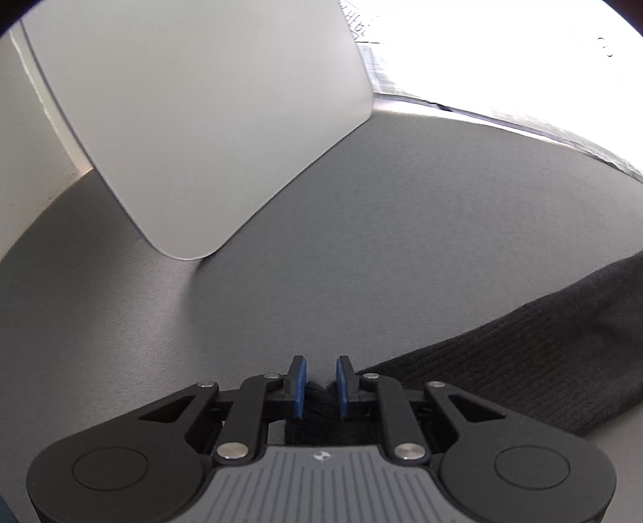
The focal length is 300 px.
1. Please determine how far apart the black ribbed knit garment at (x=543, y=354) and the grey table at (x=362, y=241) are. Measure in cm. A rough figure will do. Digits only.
15
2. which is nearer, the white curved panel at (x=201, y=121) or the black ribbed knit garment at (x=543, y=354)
black ribbed knit garment
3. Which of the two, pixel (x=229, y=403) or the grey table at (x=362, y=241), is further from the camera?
grey table at (x=362, y=241)
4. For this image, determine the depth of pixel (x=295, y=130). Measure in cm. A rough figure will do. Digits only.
28
